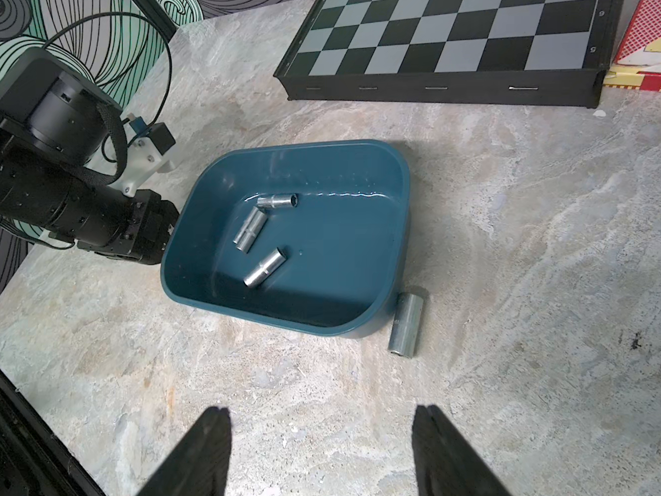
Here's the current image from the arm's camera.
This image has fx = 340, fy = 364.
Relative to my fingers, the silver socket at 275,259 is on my left.
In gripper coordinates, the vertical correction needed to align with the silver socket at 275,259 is 0.087 metres down.
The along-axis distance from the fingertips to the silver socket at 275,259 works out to 0.230 metres.
